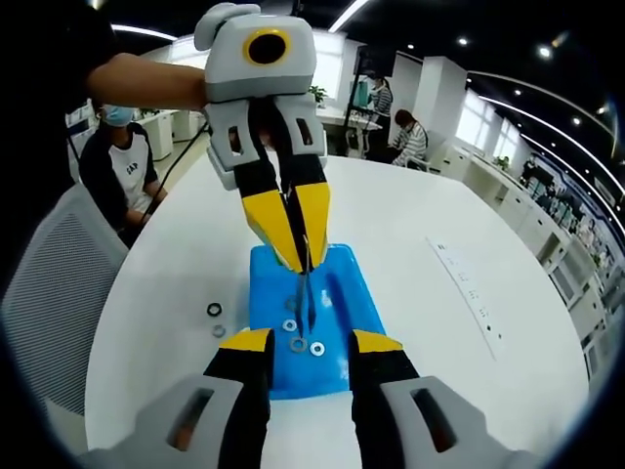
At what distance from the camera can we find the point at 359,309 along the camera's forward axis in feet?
0.706

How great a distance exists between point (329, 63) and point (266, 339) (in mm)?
4538

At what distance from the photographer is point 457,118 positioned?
316.0 cm

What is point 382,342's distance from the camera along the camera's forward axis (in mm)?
86

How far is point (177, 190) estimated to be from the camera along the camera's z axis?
0.410m

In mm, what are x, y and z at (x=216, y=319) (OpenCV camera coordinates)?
(-115, 94, 209)

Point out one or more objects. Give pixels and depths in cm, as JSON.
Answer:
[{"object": "blue container", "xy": [342, 294], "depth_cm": 25.7}]

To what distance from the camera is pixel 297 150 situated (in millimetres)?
122

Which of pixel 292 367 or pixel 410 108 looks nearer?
pixel 292 367

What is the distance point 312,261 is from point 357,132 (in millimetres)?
2301

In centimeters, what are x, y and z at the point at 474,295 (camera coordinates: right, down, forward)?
(29.4, 10.5, 28.6)

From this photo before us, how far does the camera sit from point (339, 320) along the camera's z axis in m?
0.232

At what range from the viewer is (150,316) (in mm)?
185

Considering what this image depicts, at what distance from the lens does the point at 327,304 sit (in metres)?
0.249

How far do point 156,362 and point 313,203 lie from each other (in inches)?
9.26

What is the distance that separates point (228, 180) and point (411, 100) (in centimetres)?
486.3

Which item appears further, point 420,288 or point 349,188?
point 349,188

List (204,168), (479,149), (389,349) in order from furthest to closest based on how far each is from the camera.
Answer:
(479,149), (204,168), (389,349)
